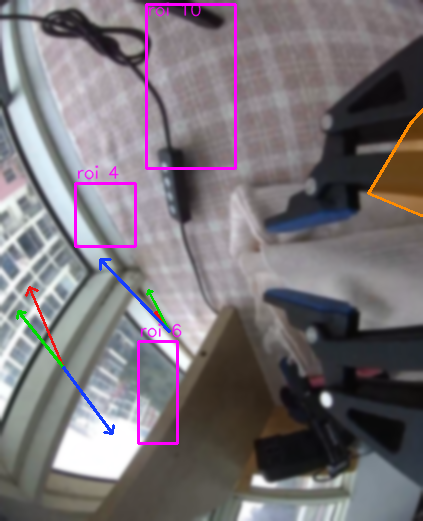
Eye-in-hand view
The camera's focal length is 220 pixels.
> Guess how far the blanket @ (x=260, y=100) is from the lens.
~11.8 cm
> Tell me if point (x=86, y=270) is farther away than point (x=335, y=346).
yes
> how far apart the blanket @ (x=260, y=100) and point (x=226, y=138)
~3.9 cm
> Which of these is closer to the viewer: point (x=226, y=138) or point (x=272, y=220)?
point (x=272, y=220)
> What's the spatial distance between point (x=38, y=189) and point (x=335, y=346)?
~31.2 cm
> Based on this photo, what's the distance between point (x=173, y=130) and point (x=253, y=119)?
~6.2 cm
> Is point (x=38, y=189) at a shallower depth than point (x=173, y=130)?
no
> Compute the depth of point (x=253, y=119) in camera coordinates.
~12.9 cm
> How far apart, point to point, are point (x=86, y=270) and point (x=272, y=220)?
~24.7 cm
